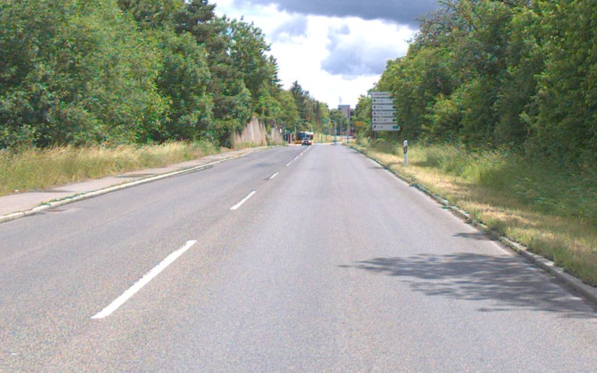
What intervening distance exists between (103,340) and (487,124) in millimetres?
37235

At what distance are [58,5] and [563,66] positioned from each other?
64.3 feet

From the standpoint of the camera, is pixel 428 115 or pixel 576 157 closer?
pixel 576 157

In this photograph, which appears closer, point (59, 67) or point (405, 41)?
point (59, 67)

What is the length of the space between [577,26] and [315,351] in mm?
19594

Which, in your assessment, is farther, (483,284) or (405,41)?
(405,41)

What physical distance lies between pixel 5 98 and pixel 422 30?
141 feet

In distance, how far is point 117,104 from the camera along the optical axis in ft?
141

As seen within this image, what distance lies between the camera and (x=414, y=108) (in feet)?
230

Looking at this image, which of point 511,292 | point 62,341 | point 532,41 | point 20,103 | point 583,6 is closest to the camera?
point 62,341

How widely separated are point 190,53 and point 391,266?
54.4 m

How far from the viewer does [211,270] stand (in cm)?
1176

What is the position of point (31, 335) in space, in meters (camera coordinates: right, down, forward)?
(-2.01, 1.06, 8.07)

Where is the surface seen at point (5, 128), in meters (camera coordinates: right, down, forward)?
(-10.31, -1.99, 37.30)

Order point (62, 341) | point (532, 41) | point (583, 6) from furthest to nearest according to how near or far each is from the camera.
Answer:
point (532, 41)
point (583, 6)
point (62, 341)

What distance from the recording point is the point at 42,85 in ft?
123

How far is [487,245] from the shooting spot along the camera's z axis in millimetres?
14055

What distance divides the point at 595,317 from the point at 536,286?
186 cm

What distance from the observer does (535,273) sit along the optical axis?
11.3 m

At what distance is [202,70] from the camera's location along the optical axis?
211ft

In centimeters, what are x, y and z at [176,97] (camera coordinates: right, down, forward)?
(-738, -514, 6366)

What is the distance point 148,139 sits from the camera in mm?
53967

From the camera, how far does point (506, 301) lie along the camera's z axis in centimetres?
958
